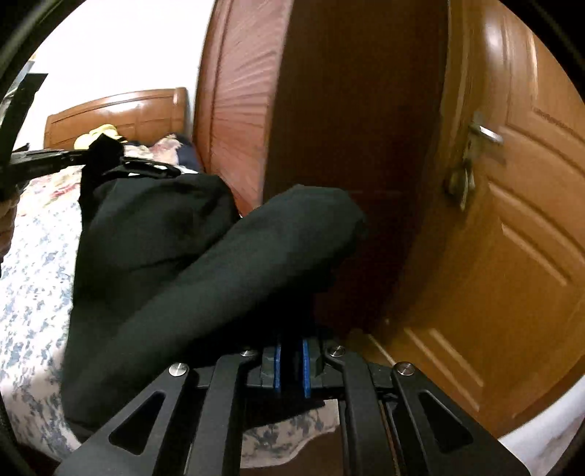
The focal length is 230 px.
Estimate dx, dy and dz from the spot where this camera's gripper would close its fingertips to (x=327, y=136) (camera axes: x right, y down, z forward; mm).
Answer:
(84, -304, 349)

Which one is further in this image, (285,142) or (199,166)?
(199,166)

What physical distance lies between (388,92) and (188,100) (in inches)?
74.46

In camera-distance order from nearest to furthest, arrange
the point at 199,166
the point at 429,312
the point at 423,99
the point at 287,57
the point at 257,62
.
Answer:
the point at 287,57
the point at 257,62
the point at 423,99
the point at 429,312
the point at 199,166

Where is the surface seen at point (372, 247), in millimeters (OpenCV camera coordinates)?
(298, -11, 786)

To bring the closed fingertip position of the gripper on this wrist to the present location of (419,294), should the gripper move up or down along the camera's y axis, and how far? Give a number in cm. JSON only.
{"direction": "down", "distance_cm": 14.5}

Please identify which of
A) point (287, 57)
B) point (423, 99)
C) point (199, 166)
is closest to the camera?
point (287, 57)

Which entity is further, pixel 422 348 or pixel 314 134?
pixel 422 348

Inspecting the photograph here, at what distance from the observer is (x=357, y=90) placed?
0.432 meters

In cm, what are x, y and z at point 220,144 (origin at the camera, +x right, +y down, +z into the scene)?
(-27.8, -42.1, 79.6)

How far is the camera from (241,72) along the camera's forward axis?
1.718 feet

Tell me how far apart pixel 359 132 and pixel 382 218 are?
0.325 m

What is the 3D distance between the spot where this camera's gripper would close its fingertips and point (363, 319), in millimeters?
1092

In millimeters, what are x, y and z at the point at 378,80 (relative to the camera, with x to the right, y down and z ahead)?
(229, -444, 431)

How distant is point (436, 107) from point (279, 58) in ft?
1.893

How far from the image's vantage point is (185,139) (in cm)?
145.4

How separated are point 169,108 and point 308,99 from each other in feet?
5.883

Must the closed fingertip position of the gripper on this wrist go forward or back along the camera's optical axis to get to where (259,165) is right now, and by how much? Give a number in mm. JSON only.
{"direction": "forward", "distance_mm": 376}

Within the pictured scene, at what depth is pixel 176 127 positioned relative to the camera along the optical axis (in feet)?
5.221

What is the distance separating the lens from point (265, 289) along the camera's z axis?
0.078 m

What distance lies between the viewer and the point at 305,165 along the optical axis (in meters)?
0.503

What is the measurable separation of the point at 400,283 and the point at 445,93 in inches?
31.57

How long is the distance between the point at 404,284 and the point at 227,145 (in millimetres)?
901

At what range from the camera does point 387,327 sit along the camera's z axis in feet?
3.287

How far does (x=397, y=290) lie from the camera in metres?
0.920

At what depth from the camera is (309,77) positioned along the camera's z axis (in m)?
0.375
